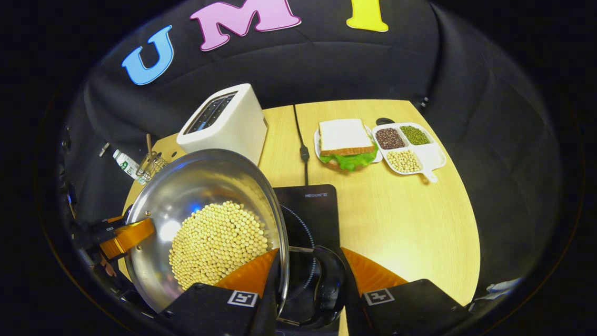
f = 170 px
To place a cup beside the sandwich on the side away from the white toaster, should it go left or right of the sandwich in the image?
Right.

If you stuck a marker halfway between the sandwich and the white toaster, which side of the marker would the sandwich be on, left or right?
Right.

